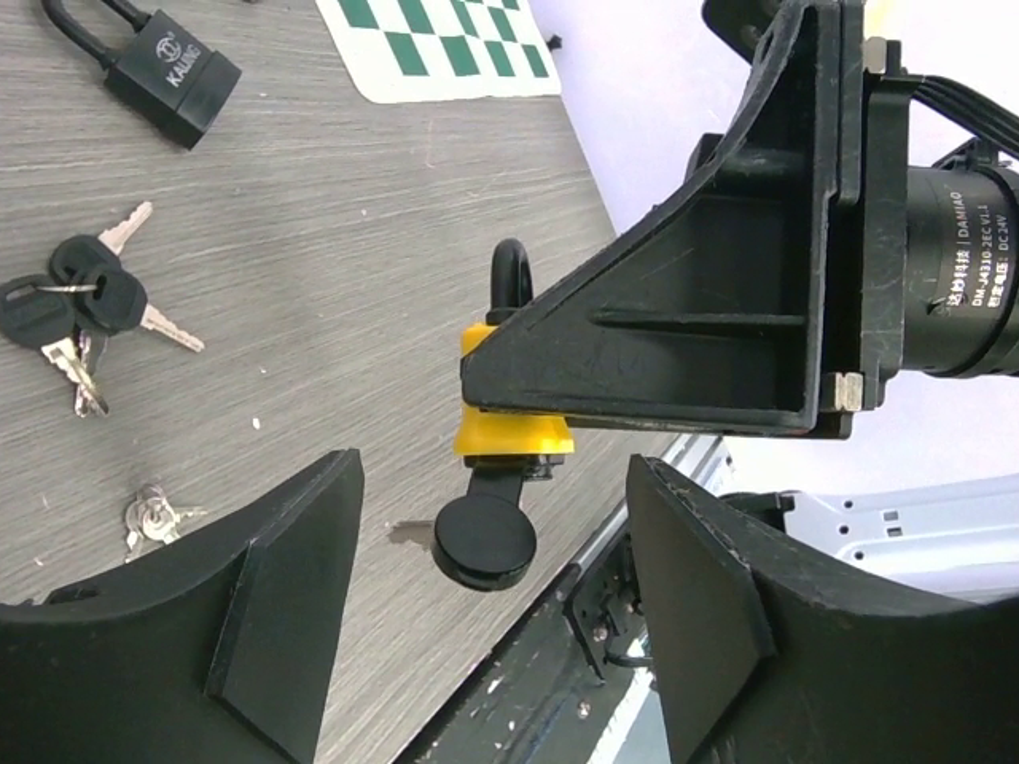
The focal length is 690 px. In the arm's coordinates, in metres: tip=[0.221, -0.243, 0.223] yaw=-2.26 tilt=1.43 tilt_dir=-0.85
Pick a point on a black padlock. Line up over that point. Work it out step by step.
Black padlock: at (174, 78)
Where the gripper would land: (90, 593)
Offset right in the picture ≈ -0.037 m, ignoring height (the point only appears right of the landing spot because of the viewpoint)
Offset up in the picture ≈ 0.239 m
Picture right, in the arm's axes = (cos(yaw), sin(yaw)) = (cos(-2.26), sin(-2.26)) = (-0.636, -0.772)
Picture up, in the arm's axes = (-sin(yaw), cos(yaw)) = (0.772, -0.636)
Move = offset right · picture right + offset up · picture up = -0.037 · (-0.636, -0.772) + 0.239 · (0.772, -0.636) = (0.208, -0.123) m
Target = tip + move = (0.221, -0.243) + (0.208, -0.123) = (0.429, -0.366) m
Length of the move = √(0.208² + (-0.123)²) = 0.242 m
Lined up before moving (within 0.02 m)? 0.242 ≥ 0.02, so no
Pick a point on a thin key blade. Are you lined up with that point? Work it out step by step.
Thin key blade: at (113, 237)
Where the gripper would land: (90, 593)
Offset right in the picture ≈ -0.033 m, ignoring height (the point only appears right of the landing spot because of the viewpoint)
Offset up in the picture ≈ 0.155 m
Picture right, in the arm's axes = (cos(yaw), sin(yaw)) = (cos(-2.26), sin(-2.26)) = (-0.636, -0.772)
Picture up, in the arm's axes = (-sin(yaw), cos(yaw)) = (0.772, -0.636)
Move = offset right · picture right + offset up · picture up = -0.033 · (-0.636, -0.772) + 0.155 · (0.772, -0.636) = (0.141, -0.073) m
Target = tip + move = (0.221, -0.243) + (0.141, -0.073) = (0.362, -0.316) m
Length of the move = √(0.141² + (-0.073)²) = 0.159 m
Lined up (within 0.02 m)? 0.159 ≥ 0.02, so no
